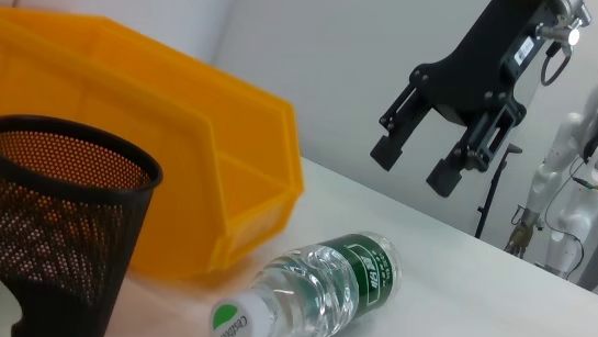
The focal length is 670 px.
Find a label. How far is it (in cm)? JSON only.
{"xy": [367, 256], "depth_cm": 45.8}
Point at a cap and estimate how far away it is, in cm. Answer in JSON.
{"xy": [239, 318], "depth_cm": 36.4}
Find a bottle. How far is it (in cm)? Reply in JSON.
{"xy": [323, 285], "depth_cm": 41.1}
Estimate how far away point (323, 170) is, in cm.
82.3
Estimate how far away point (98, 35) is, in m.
0.544
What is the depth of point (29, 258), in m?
0.296
